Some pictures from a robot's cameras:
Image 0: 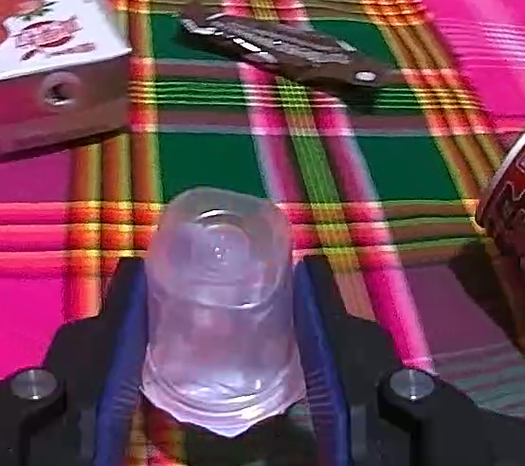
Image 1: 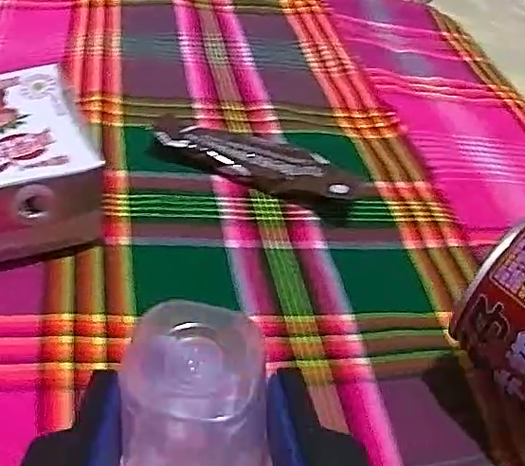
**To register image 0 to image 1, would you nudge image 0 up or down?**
down

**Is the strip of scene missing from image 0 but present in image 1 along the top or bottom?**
top

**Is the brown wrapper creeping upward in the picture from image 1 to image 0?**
yes

